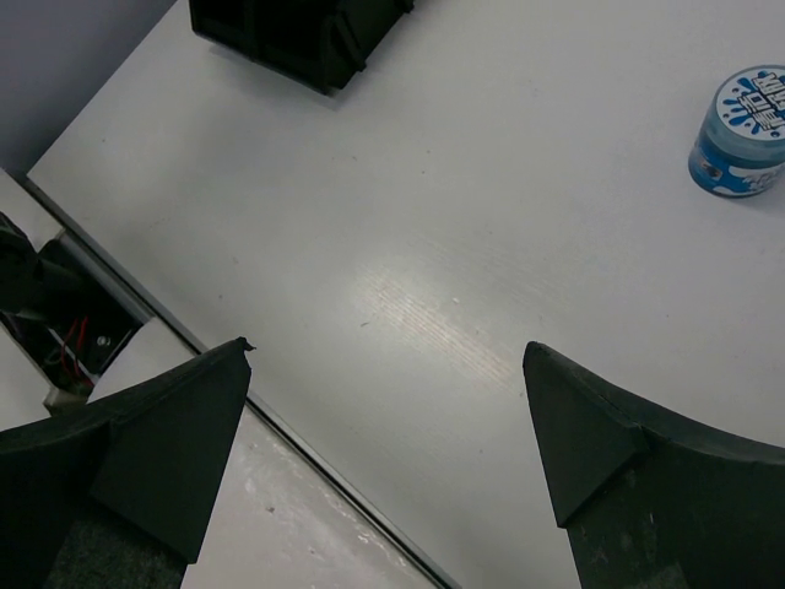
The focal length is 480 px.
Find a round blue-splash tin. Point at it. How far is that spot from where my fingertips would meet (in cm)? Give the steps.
Where the fingertips would meet: at (384, 353), depth ≈ 14.9 cm
Round blue-splash tin: at (737, 158), depth ≈ 32.8 cm
Forward = object depth - fingertip depth = 32.8 - 14.9 = 17.9 cm
Right of the fingertips ≈ 23.7 cm
Down from the fingertips ≈ -11.0 cm
Distance = sqrt(forward^2 + right^2 + down^2) = sqrt(17.9^2 + 23.7^2 + (-11.0)^2) = 31.7 cm
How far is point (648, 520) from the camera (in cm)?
7.3
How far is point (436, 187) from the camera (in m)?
0.45
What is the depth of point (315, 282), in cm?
45.3
